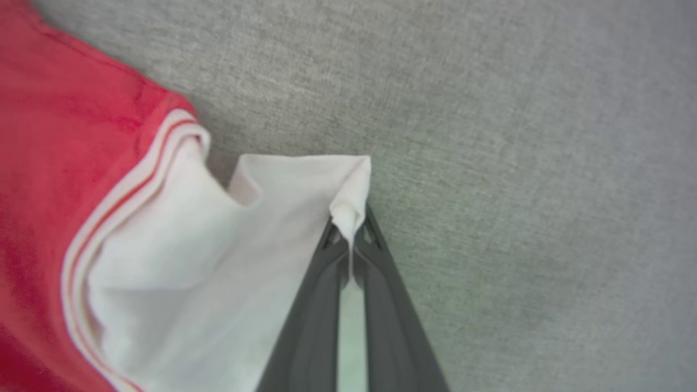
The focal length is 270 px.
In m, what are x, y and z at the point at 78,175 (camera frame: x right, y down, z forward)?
(-0.073, -0.005, 0.069)

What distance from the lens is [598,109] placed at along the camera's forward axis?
103 millimetres

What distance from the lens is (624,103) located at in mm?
105

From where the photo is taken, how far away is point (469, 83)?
0.091 metres

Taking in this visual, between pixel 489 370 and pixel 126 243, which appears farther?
pixel 489 370

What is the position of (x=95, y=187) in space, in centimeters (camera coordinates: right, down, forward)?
(-6.8, -0.1, 7.0)

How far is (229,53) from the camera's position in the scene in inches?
3.04

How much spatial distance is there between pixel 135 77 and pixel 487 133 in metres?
0.113

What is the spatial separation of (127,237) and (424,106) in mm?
95

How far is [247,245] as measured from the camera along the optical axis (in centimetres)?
8.2

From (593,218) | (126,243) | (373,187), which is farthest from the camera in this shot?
(593,218)

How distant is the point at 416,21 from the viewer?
0.085 metres

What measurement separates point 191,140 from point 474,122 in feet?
0.297

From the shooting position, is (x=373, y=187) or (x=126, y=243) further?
(x=373, y=187)

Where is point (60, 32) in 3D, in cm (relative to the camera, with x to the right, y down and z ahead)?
(-7.9, -4.4, 6.8)

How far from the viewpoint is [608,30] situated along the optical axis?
0.098 m

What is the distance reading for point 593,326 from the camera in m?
0.126

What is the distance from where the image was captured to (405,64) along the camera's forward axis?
0.086 meters

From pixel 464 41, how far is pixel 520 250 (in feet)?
0.276

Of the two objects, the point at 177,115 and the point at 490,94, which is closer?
the point at 177,115

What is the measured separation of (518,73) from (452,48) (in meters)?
0.028

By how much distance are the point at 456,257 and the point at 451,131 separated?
0.049m

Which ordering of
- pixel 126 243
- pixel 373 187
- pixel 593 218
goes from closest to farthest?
1. pixel 126 243
2. pixel 373 187
3. pixel 593 218
